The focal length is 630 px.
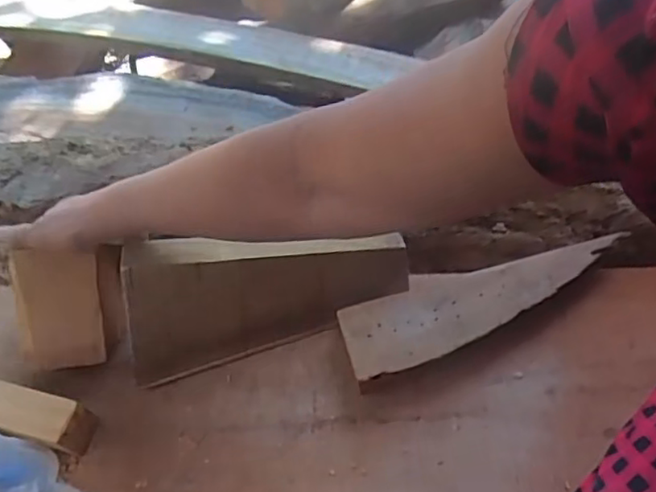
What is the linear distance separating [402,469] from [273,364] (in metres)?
0.141

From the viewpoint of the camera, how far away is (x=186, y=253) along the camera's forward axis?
1.653ft

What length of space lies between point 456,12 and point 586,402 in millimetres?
857

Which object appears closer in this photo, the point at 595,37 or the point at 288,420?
the point at 595,37

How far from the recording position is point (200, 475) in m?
0.512

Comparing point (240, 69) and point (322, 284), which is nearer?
point (322, 284)

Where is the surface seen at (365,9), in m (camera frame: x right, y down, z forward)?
(0.072, -0.451, 1.184)

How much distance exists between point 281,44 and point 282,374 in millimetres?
574

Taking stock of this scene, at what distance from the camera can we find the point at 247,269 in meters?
0.511

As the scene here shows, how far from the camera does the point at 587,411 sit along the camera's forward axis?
508mm

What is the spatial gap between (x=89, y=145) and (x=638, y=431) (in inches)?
24.86

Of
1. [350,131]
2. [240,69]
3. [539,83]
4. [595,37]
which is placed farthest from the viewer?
[240,69]

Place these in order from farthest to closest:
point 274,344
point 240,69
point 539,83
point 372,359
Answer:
point 240,69 > point 274,344 > point 372,359 > point 539,83

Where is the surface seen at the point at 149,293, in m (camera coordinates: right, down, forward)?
(-0.143, 0.038, 0.503)

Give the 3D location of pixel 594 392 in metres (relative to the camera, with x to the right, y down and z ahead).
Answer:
(0.220, 0.121, 0.515)

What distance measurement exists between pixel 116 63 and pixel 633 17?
1.141m

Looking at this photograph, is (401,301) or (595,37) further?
(401,301)

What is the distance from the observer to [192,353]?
548 mm

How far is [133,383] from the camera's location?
0.553 metres

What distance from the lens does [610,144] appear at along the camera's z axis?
20.7cm

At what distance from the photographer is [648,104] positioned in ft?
0.610

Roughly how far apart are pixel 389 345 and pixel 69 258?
0.914 ft

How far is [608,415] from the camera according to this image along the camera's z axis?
505 millimetres
